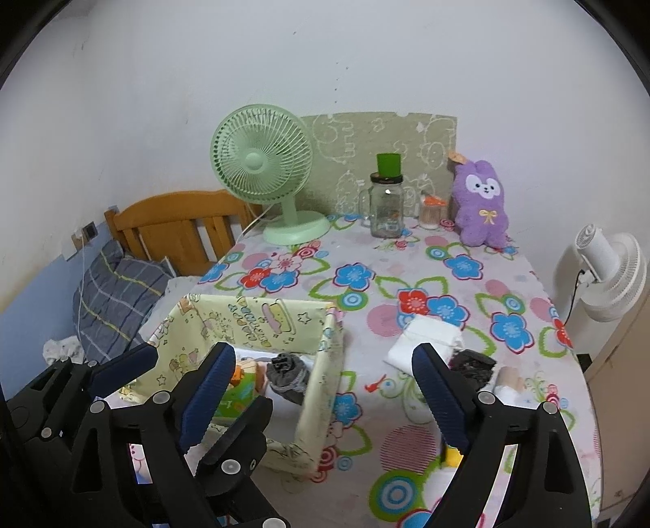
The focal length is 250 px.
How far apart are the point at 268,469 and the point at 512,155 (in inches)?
31.16

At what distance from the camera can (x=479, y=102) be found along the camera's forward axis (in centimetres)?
40.4

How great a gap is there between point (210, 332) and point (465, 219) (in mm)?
542

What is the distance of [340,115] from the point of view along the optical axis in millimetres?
532

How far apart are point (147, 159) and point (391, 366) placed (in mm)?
1054

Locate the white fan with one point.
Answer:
(609, 276)

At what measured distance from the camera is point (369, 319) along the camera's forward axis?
14.03 inches

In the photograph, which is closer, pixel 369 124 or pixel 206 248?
pixel 369 124

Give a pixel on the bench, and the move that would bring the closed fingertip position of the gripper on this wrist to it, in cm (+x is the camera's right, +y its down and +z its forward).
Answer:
[406, 260], offset (16.2, -7.2, 34.1)

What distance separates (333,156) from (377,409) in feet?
1.929

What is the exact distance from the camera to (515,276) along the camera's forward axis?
38.7 cm

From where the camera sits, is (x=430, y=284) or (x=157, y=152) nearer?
(x=430, y=284)

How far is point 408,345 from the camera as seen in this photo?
28.6 centimetres

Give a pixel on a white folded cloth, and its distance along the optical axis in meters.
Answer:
(427, 337), 0.287 meters

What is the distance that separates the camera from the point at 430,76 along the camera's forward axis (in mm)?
407

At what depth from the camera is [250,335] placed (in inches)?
11.47

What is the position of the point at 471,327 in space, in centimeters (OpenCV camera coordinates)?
(21.4, 7.2, 31.3)

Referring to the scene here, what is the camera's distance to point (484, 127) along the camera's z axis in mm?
440

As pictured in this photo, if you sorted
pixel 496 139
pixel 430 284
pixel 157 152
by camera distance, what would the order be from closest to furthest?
1. pixel 430 284
2. pixel 496 139
3. pixel 157 152

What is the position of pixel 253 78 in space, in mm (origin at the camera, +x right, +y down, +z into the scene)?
(-190, -545, 501)
